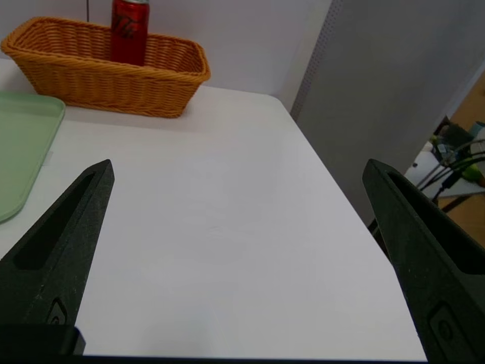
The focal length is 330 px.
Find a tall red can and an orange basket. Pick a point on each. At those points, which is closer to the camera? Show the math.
Tall red can: pixel (126, 33), depth ≈ 52.2 cm
Orange basket: pixel (168, 75), depth ≈ 46.2 cm
Comparison: 46.2 < 52.2
Answer: orange basket
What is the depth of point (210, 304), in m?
0.289
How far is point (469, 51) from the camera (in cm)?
72.9
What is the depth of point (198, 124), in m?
0.546
